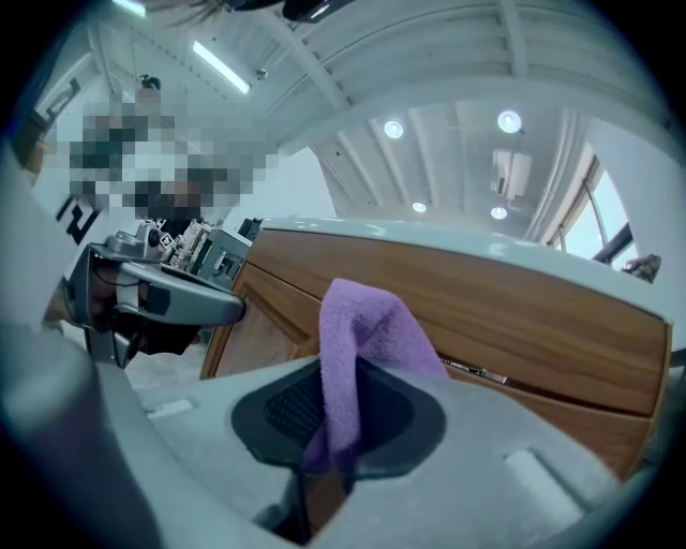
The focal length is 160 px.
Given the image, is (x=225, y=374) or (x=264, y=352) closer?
(x=264, y=352)

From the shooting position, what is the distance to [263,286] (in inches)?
8.67

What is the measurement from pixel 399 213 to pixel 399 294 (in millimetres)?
6584

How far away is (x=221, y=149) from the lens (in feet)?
9.29

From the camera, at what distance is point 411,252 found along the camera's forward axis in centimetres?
12.5

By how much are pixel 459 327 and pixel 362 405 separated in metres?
0.08

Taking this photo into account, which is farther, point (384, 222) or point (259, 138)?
point (259, 138)

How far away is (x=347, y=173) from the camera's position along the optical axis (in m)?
4.95

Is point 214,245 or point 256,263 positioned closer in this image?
point 256,263

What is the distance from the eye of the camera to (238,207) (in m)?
2.29

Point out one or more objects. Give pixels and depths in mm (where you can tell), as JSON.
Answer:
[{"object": "cloth", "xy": [359, 332], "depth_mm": 91}, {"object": "cabinet", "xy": [516, 312]}, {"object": "metal door handle", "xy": [476, 371], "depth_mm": 72}]

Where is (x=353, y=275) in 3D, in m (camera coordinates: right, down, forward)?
(0.008, 0.000, 0.146)

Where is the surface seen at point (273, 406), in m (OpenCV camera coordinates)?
(-0.029, 0.054, 0.053)

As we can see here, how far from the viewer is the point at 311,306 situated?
15.8 centimetres

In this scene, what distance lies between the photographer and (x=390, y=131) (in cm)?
331.4

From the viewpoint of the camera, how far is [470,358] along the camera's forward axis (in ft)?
0.25

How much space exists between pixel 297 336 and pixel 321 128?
2.96 meters

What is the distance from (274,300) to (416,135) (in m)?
5.02
